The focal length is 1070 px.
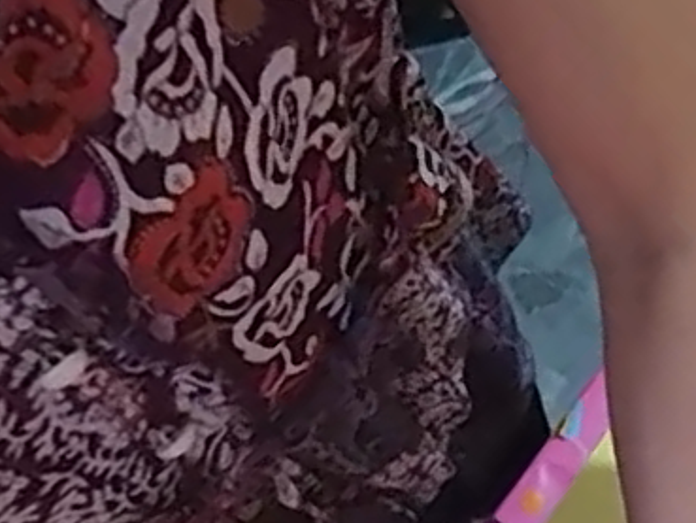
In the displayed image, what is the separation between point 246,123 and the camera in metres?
0.267

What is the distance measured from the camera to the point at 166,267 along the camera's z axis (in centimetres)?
27.4

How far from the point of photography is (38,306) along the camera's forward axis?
0.906ft

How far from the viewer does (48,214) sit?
0.256 meters

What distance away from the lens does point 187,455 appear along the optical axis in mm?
351

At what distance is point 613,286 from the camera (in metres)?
0.347

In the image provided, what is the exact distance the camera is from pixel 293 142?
28.8 centimetres

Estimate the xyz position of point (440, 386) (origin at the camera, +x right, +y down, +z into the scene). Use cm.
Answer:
(4.0, 5.4, 46.6)

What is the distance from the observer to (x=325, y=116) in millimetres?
296

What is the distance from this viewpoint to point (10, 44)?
230 mm

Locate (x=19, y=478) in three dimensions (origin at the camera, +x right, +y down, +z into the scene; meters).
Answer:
(-0.080, 0.058, 0.305)

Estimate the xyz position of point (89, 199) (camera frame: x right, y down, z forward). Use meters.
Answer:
(-0.051, -0.011, 0.255)
